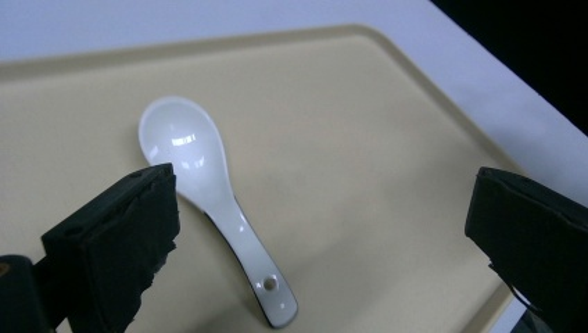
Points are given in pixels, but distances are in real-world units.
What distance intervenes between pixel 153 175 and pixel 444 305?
0.603ft

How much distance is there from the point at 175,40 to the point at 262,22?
0.092 meters

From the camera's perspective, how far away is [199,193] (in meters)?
0.166

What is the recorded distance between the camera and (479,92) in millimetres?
347

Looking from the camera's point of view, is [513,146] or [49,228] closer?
[49,228]

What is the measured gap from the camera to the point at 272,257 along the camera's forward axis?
167mm

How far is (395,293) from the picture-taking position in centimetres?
17.7

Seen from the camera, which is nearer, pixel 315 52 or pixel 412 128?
pixel 412 128

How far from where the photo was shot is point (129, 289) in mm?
66

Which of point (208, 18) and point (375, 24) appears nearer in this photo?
point (208, 18)

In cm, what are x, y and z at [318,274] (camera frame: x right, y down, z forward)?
(1.4, 6.0, 16.9)

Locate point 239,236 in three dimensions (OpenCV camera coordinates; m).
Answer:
(-0.029, 0.037, 0.160)

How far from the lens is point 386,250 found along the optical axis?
191 millimetres

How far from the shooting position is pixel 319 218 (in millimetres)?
190

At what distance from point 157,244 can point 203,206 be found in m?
0.088

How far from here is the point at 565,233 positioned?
61 mm

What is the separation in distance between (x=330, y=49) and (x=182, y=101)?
0.586 feet

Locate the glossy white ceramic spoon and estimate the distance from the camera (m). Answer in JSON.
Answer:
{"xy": [215, 201], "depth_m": 0.167}
